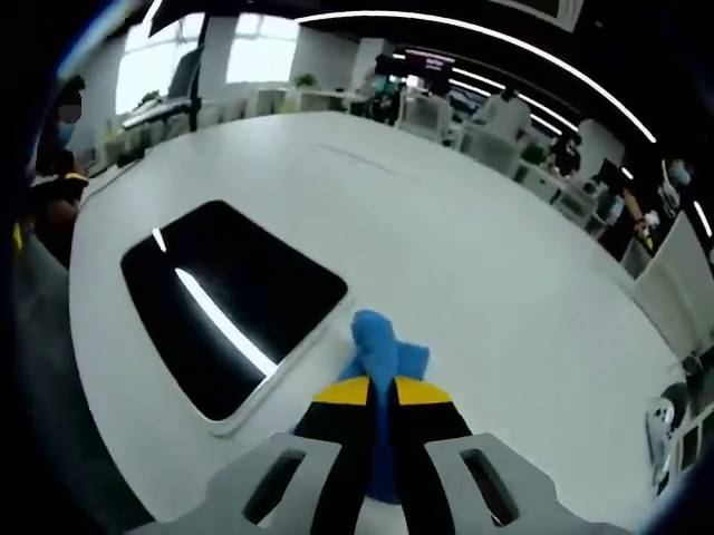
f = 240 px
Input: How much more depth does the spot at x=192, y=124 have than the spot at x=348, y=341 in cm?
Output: 46.8 cm
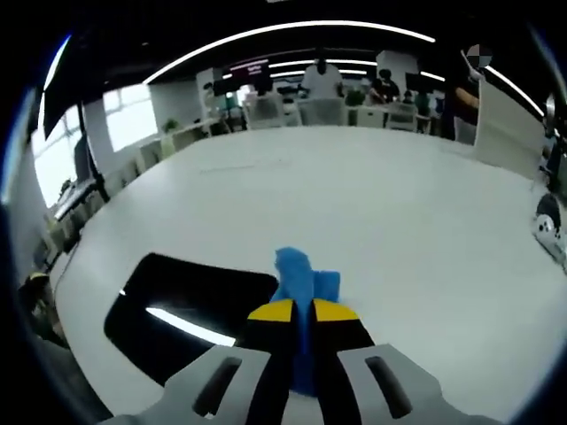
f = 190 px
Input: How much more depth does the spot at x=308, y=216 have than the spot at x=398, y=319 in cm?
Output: 14.3 cm
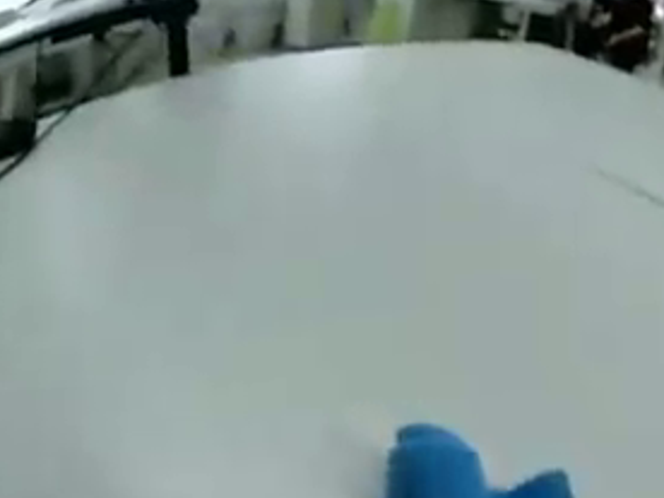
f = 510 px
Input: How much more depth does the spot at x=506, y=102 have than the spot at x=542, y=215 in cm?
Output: 21.9 cm
